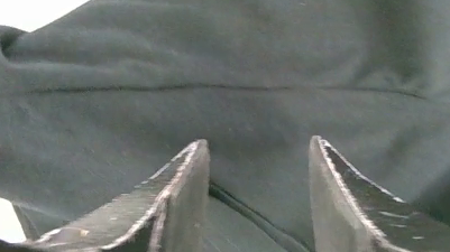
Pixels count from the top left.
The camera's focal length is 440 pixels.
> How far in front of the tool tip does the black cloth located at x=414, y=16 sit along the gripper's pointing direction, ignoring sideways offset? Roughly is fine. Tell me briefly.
4 cm in the pointing direction.
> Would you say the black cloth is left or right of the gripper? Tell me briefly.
Right, as far as I can tell.
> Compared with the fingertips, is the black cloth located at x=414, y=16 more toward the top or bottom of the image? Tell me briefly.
The black cloth located at x=414, y=16 is closer to the top edge than the fingertips.
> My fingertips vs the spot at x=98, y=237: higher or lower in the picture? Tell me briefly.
In the picture, the fingertips appear higher than the spot at x=98, y=237.
